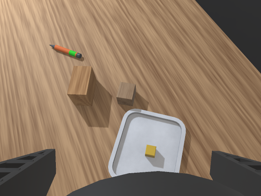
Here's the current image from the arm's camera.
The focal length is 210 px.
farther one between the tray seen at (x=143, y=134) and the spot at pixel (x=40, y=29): the spot at pixel (x=40, y=29)
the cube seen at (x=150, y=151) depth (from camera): 392 mm
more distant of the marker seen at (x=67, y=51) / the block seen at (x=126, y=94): the marker
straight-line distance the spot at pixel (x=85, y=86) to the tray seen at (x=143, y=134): 155 mm
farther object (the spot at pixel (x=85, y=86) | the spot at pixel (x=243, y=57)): the spot at pixel (x=243, y=57)
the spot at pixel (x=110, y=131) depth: 437 mm
